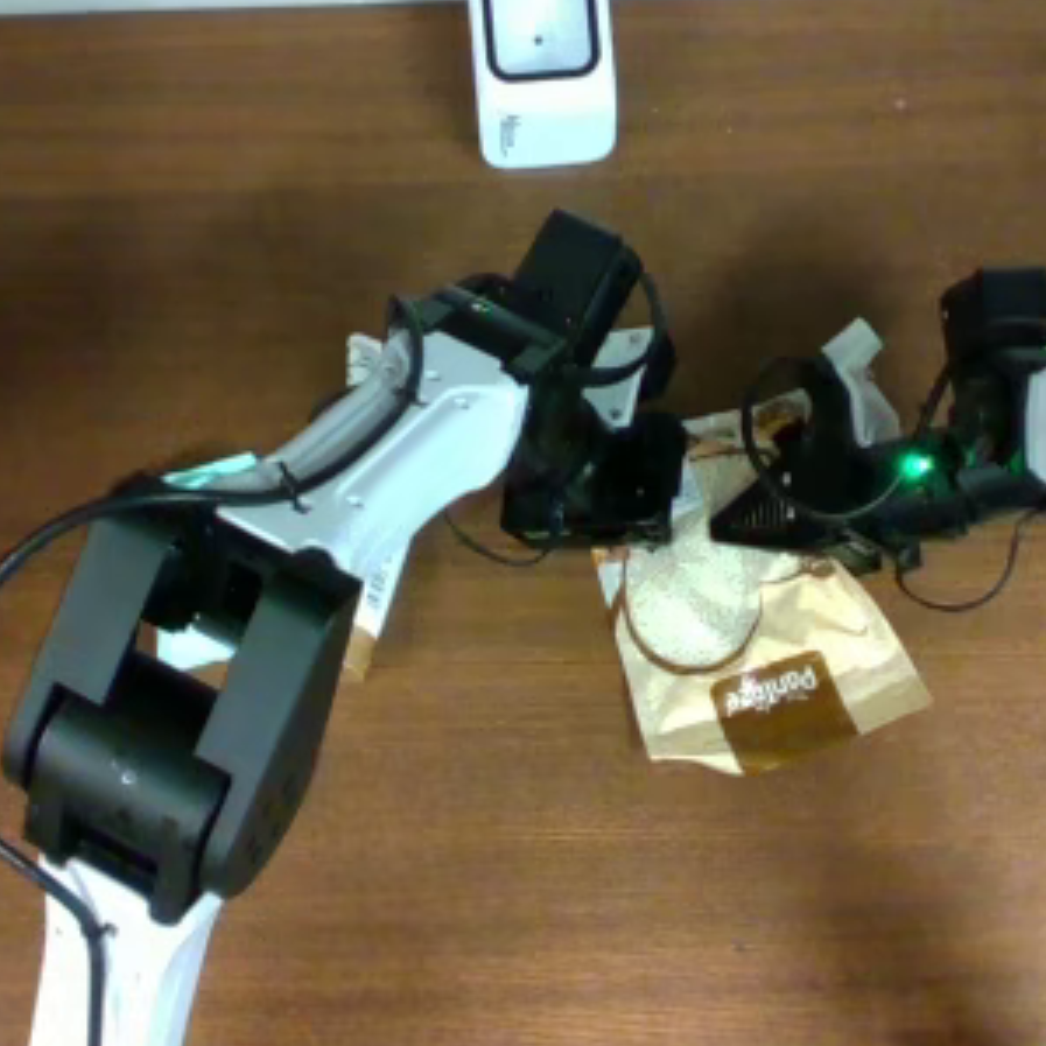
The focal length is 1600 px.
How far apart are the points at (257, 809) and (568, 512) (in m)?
0.35
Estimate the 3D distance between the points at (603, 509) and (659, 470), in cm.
3.6
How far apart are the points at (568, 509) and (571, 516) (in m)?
0.01
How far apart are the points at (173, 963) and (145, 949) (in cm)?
3.2
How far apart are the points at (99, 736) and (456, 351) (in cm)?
22.6
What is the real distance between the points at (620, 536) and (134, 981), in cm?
37.0
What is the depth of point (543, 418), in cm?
70.8
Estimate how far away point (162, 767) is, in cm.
52.9
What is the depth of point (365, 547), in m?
0.56
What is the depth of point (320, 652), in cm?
51.3
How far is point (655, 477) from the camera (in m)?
0.84
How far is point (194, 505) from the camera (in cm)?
53.4
